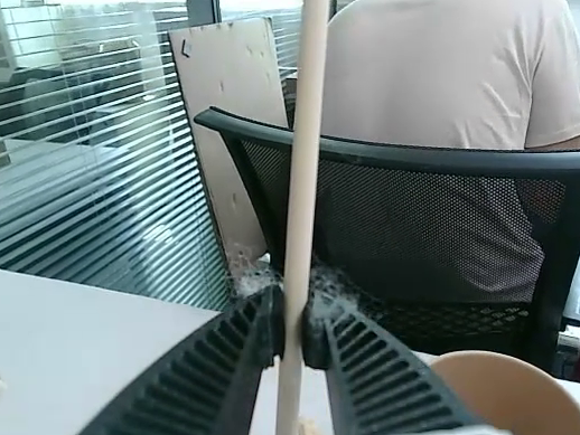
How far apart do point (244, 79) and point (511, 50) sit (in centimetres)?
72.7

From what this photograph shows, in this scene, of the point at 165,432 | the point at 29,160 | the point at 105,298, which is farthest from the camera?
the point at 29,160

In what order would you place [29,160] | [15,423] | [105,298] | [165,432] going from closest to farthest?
[165,432]
[15,423]
[105,298]
[29,160]

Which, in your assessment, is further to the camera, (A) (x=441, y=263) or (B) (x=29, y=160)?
(B) (x=29, y=160)

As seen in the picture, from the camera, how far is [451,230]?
0.608 meters

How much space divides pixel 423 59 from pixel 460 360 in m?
0.573

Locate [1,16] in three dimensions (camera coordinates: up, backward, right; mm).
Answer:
(367, -963, -523)

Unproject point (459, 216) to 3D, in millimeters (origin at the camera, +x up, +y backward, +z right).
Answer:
(1, -589, 202)

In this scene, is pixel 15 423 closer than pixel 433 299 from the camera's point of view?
Yes

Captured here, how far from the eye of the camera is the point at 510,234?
588 mm

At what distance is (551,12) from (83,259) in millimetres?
991

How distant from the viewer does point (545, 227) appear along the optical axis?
0.567m

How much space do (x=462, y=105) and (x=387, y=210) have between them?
0.193 metres

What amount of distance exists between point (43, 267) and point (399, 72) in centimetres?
79.0

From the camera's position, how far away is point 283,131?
1.902 feet

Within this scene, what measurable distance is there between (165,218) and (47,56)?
0.460m

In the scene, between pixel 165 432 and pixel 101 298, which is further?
pixel 101 298

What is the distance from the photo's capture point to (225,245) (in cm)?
141.5

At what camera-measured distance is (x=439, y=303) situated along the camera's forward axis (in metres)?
0.707

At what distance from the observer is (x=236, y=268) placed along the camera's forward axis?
4.853ft

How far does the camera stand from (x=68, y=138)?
1.103 meters

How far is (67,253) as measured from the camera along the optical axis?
3.583 feet

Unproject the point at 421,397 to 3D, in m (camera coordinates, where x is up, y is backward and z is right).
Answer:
(-0.033, -0.091, 0.024)
